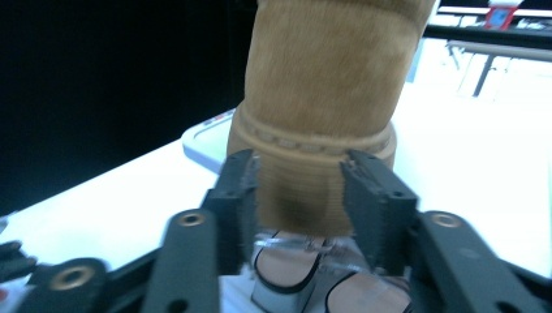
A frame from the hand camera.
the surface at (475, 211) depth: 15.0cm.
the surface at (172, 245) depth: 6.0cm.
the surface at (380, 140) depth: 11.3cm.
